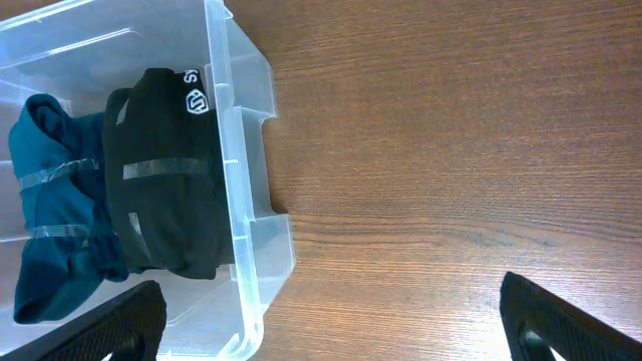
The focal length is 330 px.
Between the blue garment at (70, 260) and the black garment at (164, 159), the closer to the fingers is the black garment.
Seen from the camera, the container at (81, 46) lies at a depth of 29.7 cm.
Compared with the jaws, the container at (81, 46) is off to the left.
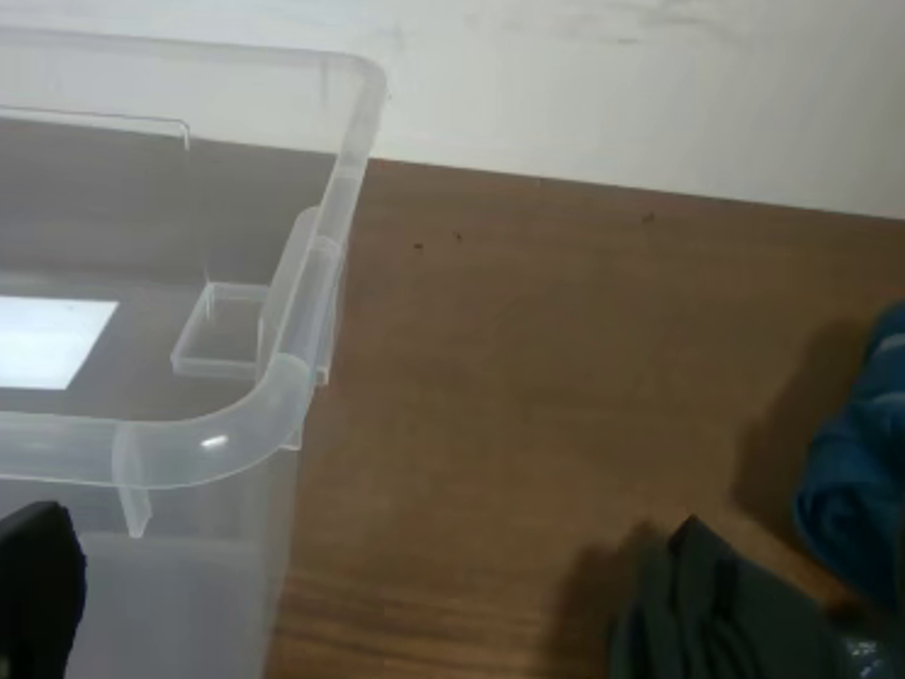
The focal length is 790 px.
Between the container at (15, 220) and the black garment at (718, 631), the closer to the fingers is the black garment.
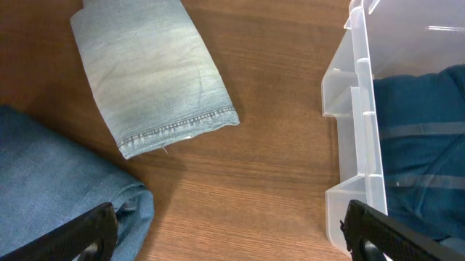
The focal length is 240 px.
Between the light denim at (163, 102) and the container at (404, 37), the closer to the fingers is the light denim.
